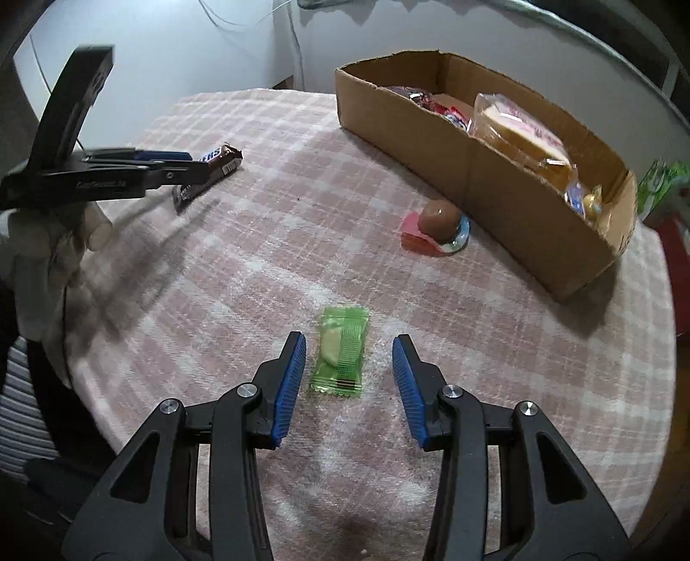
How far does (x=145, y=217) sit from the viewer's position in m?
0.197

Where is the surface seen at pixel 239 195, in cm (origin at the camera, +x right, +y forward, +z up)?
(-8.7, 19.8, 6.3)

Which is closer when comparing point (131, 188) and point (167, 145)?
point (131, 188)

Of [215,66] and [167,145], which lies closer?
[167,145]

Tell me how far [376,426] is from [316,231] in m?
0.124

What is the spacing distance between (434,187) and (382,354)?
12.9 cm

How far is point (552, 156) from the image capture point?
0.126 metres

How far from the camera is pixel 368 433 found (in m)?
0.112

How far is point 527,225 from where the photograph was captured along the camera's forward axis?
5.07 inches

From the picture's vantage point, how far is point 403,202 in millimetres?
183

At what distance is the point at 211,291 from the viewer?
155mm

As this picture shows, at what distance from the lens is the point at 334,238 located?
6.74 inches

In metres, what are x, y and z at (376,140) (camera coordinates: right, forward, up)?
(0.026, 0.205, 0.111)

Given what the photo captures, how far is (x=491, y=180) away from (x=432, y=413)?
0.129 metres

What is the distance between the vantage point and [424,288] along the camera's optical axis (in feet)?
0.493

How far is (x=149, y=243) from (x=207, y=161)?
88 millimetres

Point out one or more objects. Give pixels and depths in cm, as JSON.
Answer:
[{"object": "green candy packet", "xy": [341, 352], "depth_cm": 13.0}, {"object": "cardboard box", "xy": [475, 168], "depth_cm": 13.8}, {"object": "bagged bread loaf", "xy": [522, 138], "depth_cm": 13.3}]

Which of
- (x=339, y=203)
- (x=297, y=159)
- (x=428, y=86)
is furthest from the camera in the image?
(x=428, y=86)
